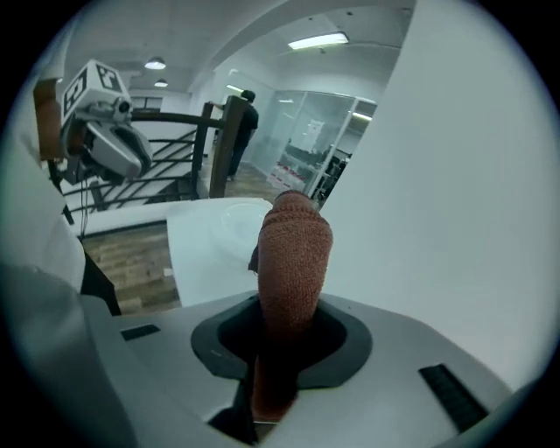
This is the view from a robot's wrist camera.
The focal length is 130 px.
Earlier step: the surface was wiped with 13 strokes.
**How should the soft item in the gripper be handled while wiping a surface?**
Keep a firm grip on it and press it lightly and evenly against the surface.

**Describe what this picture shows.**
A wide-angle wrist camera view shows a gripper holding a brown cloth over a white surface, with an indoor space, railings and a glass partition behind it.

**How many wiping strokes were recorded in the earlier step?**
13 strokes

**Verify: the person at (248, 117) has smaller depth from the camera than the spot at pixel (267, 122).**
yes

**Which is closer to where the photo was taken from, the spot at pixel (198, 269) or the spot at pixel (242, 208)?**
the spot at pixel (198, 269)

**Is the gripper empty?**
No, it is holding something.

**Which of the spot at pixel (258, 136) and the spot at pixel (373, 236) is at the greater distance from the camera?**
the spot at pixel (258, 136)

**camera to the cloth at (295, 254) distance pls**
73 mm

